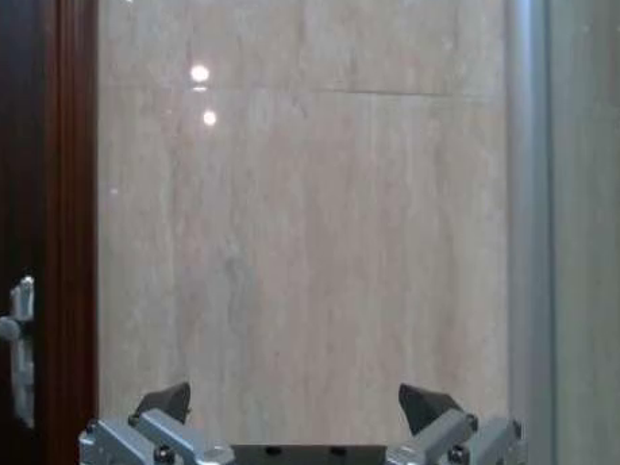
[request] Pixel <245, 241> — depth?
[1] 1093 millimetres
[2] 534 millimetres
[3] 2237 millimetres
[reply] 2
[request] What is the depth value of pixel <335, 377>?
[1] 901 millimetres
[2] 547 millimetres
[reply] 2
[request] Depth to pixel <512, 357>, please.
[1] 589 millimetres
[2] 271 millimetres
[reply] 1
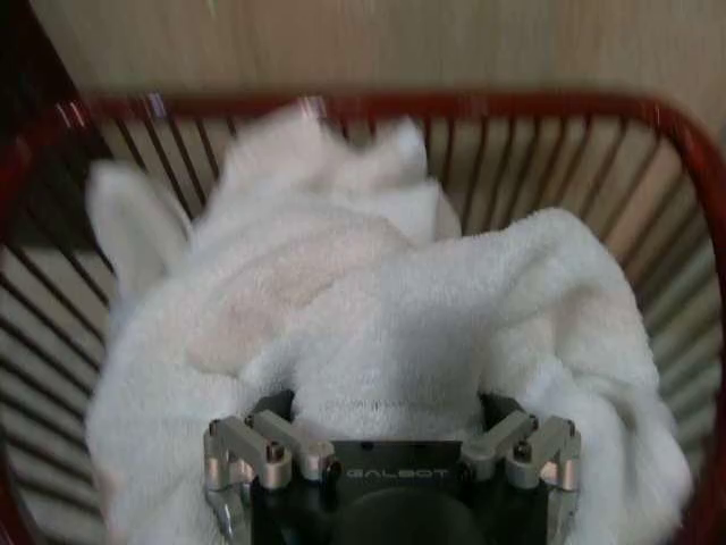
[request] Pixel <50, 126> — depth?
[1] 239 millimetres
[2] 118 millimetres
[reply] 1
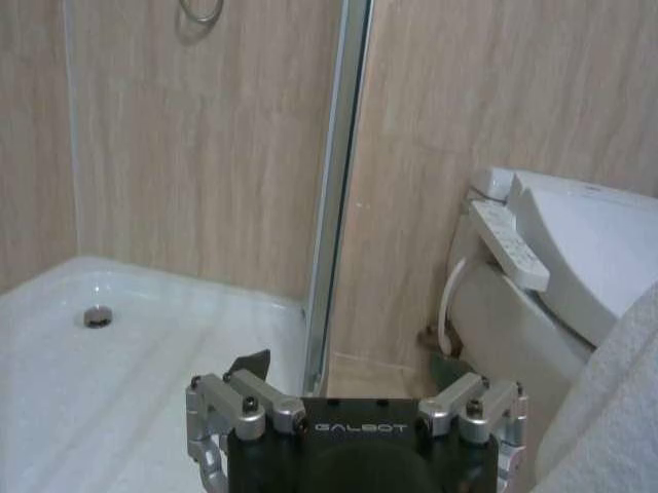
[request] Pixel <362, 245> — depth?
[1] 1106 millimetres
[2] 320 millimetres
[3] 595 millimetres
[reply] 1
